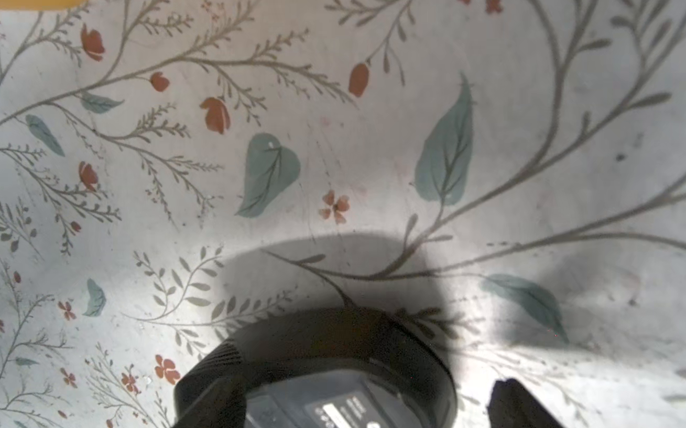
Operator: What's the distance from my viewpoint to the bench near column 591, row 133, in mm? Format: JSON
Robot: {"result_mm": 79}
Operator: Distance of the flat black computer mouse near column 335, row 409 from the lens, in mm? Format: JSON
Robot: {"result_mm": 108}
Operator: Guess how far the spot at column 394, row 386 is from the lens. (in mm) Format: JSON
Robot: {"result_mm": 100}
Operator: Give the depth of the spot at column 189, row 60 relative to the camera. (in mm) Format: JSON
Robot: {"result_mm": 118}
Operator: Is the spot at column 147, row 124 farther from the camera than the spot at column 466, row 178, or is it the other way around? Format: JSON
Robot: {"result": "spot at column 147, row 124"}
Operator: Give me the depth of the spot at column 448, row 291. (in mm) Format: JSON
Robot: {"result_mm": 108}
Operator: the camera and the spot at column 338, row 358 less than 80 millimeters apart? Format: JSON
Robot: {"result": false}
